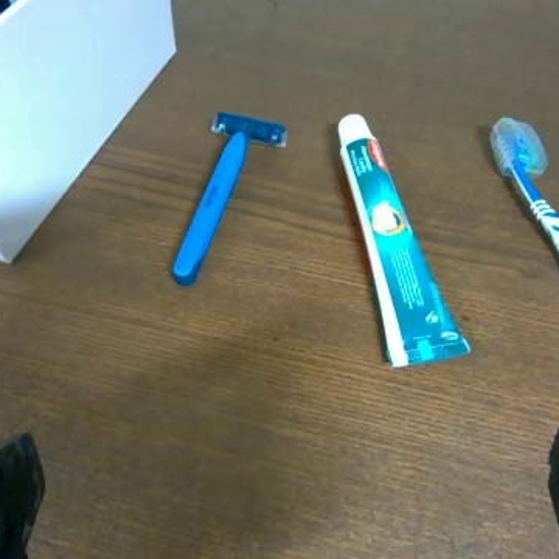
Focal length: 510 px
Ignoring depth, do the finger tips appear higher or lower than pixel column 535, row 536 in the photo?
Higher
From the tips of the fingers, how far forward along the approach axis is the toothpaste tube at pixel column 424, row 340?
11.4 cm
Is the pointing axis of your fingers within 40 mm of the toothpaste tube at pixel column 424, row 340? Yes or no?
No
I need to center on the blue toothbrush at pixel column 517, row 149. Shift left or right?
Right
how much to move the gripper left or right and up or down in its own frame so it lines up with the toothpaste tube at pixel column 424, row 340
5.9 cm to the right; 4.3 cm down
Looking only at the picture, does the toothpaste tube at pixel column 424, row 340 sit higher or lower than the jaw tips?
Higher
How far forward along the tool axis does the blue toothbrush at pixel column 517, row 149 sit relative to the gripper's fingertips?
21.8 cm
